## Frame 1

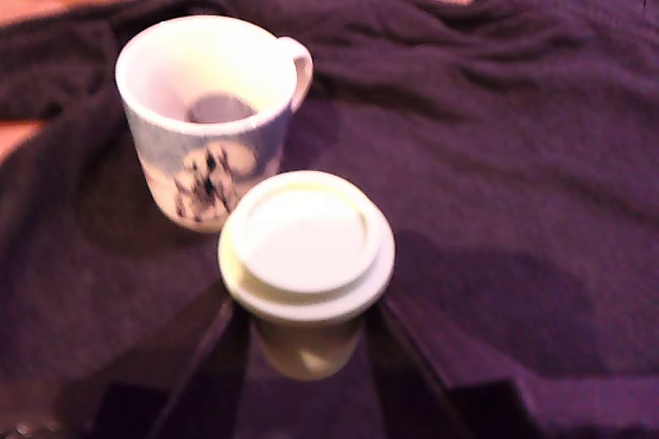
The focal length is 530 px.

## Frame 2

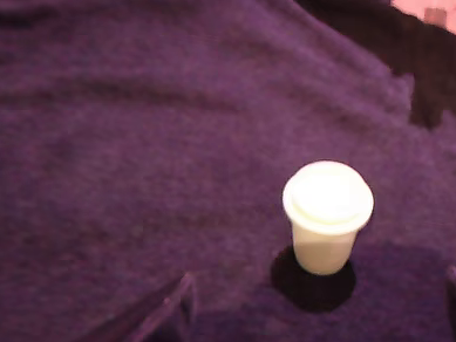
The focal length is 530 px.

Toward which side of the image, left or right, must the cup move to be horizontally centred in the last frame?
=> left
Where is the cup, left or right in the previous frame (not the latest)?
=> left
